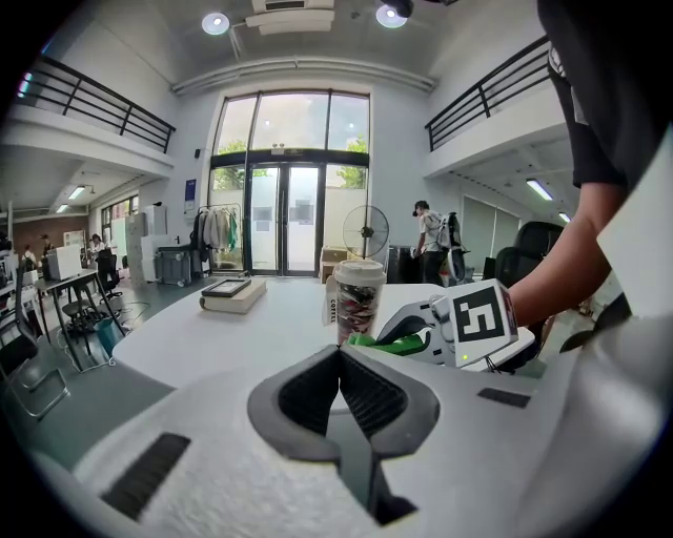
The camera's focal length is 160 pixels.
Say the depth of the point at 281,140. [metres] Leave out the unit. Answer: 2.83
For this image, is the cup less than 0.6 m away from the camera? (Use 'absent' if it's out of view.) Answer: Yes
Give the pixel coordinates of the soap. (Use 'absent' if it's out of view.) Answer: absent
